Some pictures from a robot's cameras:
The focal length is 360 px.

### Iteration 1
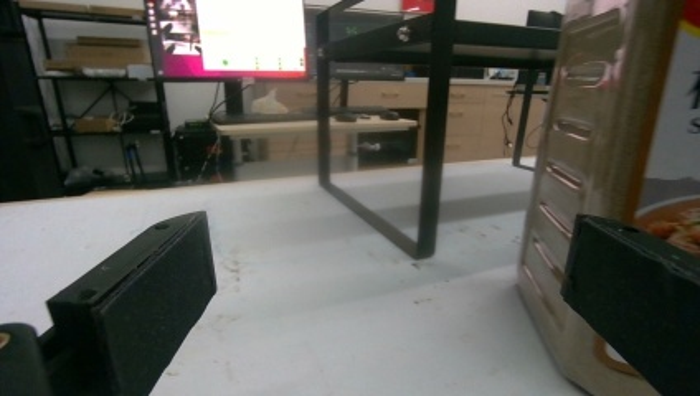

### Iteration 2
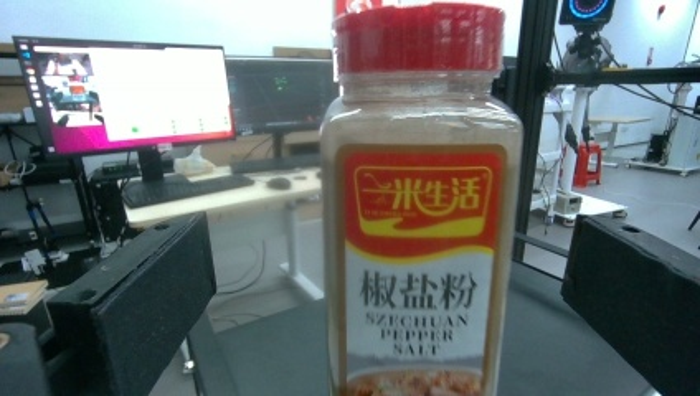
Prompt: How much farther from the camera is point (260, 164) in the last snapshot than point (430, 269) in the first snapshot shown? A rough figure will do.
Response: 135 cm.

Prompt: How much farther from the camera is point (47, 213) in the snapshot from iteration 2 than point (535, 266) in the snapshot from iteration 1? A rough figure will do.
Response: 199 cm.

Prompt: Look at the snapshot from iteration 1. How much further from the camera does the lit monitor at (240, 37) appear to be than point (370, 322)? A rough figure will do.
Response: 122 cm.

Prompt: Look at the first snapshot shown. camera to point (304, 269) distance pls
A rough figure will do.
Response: 23 cm.

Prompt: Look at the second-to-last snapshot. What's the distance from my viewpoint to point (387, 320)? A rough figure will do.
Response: 18 cm.

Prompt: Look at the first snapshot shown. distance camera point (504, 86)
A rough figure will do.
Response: 266 cm.

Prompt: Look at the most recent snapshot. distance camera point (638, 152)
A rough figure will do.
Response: 423 cm.

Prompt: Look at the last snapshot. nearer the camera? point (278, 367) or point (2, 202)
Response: Point (278, 367).

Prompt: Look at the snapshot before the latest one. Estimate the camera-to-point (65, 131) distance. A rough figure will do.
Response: 234 cm.

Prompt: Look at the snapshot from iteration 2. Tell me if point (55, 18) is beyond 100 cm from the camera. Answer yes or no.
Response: Yes.

